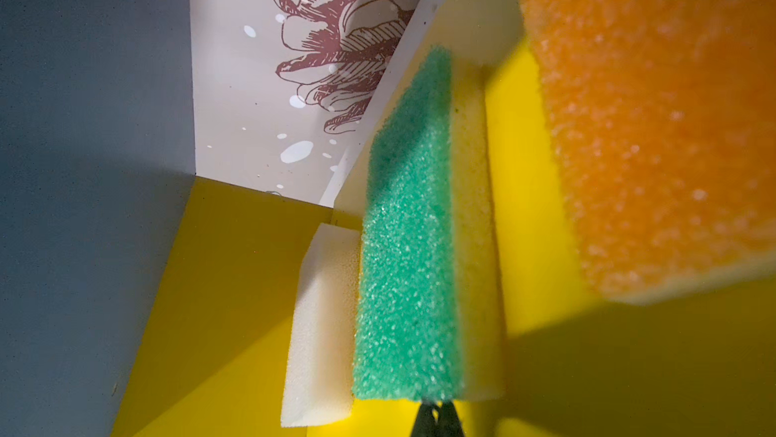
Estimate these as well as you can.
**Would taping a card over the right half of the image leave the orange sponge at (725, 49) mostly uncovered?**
No.

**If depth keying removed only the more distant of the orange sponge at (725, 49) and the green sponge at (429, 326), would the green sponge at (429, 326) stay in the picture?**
No.

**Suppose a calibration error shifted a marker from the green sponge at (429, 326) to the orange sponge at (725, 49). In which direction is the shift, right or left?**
Right.

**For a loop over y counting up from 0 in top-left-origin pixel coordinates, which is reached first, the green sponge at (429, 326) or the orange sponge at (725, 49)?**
The orange sponge.

